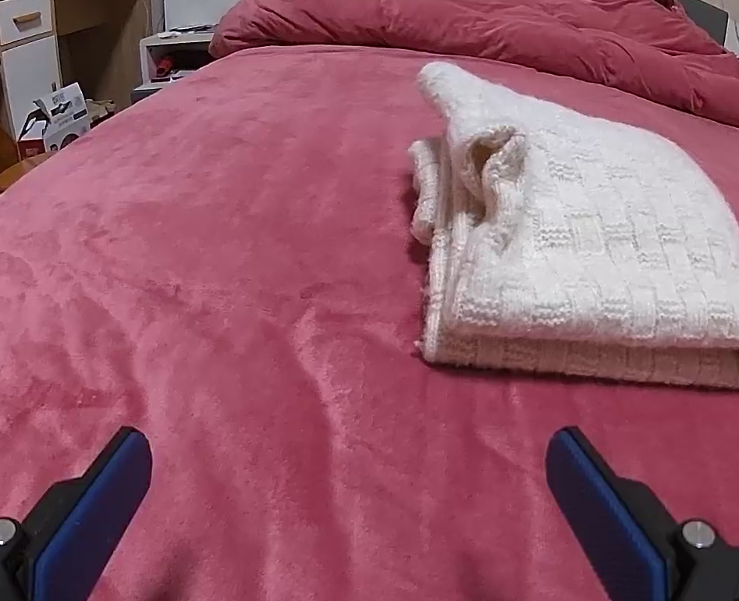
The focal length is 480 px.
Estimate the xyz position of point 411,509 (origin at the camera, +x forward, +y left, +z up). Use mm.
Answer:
(167, -16, -79)

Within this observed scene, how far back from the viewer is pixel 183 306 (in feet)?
0.816

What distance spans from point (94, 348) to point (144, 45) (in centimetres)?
172.6

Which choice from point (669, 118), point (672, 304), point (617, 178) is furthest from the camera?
point (669, 118)

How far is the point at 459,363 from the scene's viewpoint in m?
0.225

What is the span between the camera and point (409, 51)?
94.1cm

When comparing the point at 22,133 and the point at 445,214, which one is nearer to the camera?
the point at 445,214

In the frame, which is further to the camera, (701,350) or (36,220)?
(36,220)

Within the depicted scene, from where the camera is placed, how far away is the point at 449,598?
0.139 meters

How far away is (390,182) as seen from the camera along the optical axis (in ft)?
1.250

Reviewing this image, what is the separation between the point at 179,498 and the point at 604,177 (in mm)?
264

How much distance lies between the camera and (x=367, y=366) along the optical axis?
0.223 meters

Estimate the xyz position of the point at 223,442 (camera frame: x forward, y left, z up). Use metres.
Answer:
(0.185, 0.060, -0.059)

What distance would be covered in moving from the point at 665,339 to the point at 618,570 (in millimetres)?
170

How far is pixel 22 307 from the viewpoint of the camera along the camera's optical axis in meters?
0.241

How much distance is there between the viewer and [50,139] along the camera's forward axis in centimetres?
114.2

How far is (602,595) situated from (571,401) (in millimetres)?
98

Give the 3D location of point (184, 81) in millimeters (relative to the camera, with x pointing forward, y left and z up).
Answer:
(690, 306, 366)

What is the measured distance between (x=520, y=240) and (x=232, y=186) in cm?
24.5

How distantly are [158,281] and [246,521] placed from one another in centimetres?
16.3

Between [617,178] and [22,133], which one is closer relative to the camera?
[617,178]

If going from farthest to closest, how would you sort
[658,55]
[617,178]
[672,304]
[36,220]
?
[658,55] > [36,220] > [617,178] > [672,304]

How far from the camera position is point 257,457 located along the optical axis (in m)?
0.181
